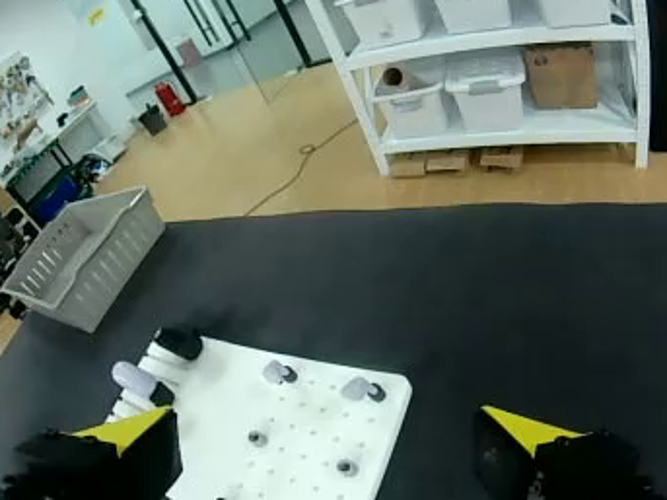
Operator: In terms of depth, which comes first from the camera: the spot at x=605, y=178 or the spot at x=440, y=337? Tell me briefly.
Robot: The spot at x=440, y=337 sits closer.
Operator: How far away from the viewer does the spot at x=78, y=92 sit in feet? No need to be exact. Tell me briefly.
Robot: Around 12 feet.
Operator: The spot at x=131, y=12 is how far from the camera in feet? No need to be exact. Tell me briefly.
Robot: I'd estimate 12 feet.
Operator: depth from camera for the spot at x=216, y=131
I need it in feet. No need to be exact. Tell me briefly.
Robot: Estimated at 11 feet.
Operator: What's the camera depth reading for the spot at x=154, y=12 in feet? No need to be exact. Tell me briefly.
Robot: 12 feet, roughly.
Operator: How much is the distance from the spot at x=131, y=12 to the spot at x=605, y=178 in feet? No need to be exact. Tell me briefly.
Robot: Roughly 15 feet.
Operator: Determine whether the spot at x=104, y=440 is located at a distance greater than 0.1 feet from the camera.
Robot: Yep
